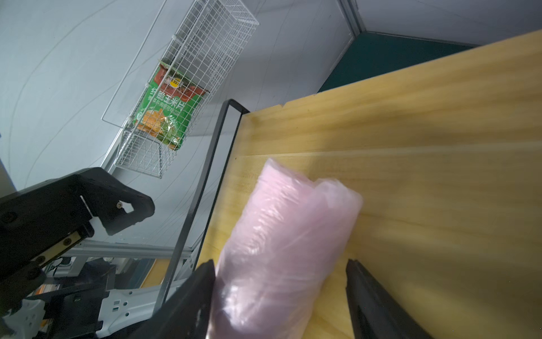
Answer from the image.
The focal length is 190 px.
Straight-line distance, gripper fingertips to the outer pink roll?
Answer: 2.4 cm
